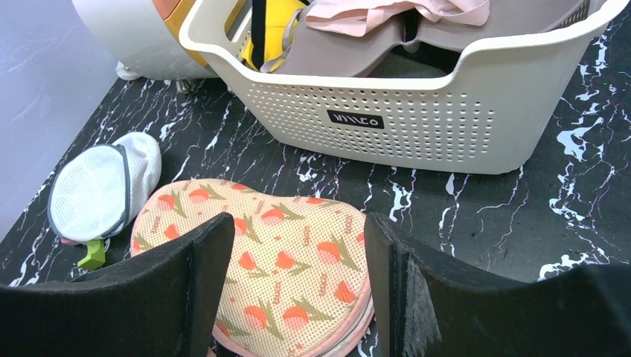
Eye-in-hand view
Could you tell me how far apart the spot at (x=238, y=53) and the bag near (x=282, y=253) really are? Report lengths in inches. 9.9 inches
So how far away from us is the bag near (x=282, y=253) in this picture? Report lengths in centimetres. 34.2 centimetres
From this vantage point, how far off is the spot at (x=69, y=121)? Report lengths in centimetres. 70.3 centimetres
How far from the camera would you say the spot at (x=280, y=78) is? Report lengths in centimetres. 29.9 centimetres
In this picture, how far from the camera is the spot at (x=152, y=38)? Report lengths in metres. 0.435 metres
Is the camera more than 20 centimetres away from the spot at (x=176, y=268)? No
